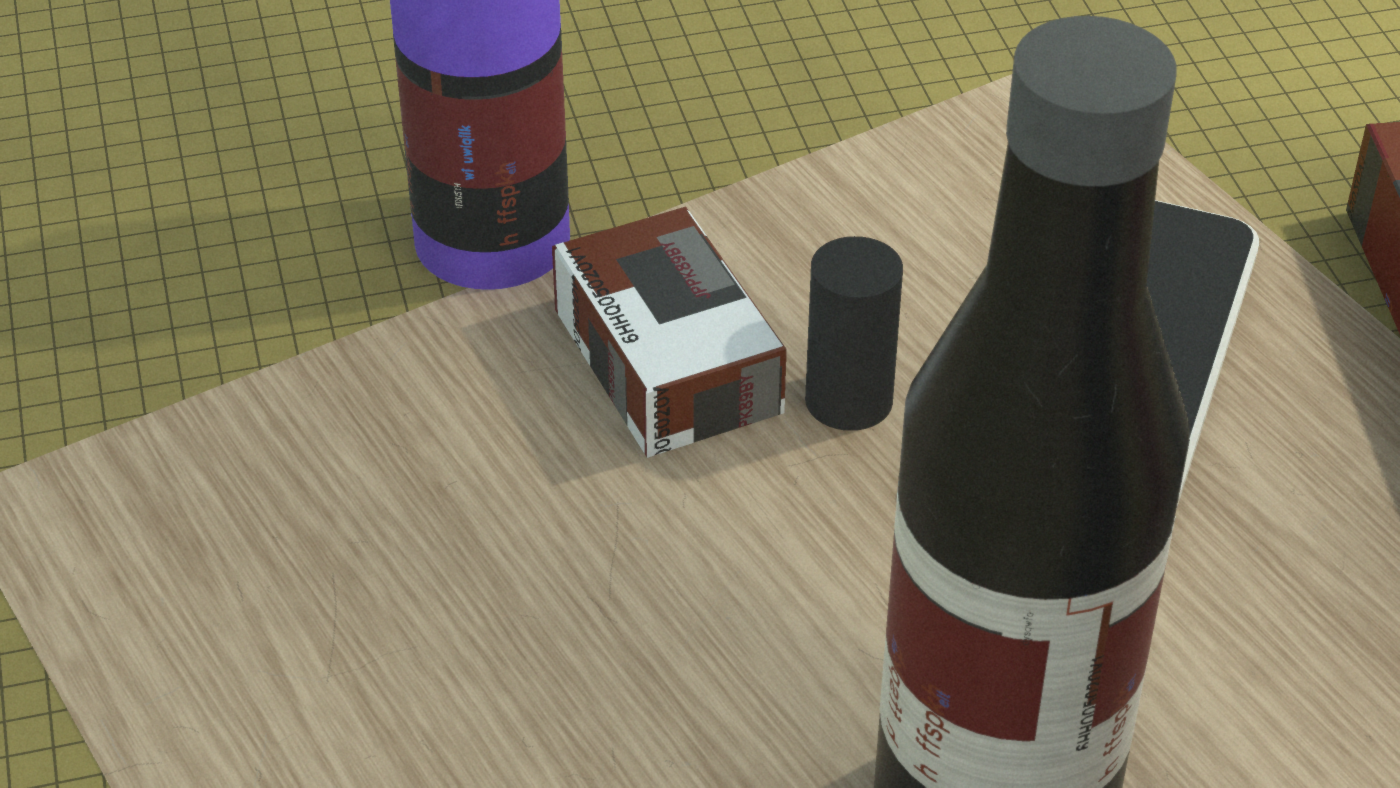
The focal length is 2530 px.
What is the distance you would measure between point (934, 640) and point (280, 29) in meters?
0.41

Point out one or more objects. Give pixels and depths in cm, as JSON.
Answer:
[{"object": "box", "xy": [669, 331], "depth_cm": 71.7}]

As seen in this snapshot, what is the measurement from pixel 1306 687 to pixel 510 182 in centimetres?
26.8

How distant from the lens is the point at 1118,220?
1.568ft

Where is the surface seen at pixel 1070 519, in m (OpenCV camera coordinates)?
(0.075, 0.025, 0.512)

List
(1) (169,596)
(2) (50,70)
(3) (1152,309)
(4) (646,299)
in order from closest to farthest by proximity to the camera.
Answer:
(3) (1152,309), (1) (169,596), (4) (646,299), (2) (50,70)

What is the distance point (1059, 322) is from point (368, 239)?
0.34 metres

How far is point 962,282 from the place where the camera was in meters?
0.77

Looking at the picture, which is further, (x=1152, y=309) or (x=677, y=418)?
(x=677, y=418)

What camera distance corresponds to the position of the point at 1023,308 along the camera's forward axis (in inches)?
19.49

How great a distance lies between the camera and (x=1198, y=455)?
72.0cm

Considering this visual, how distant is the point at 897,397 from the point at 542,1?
153mm

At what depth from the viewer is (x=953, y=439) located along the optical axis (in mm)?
516

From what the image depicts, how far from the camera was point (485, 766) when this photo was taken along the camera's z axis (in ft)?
2.10

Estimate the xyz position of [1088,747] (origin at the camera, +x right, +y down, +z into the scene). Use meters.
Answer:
(0.087, 0.079, 0.569)

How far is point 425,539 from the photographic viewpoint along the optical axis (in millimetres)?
696

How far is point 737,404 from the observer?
719 mm

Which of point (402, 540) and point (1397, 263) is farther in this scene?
point (1397, 263)
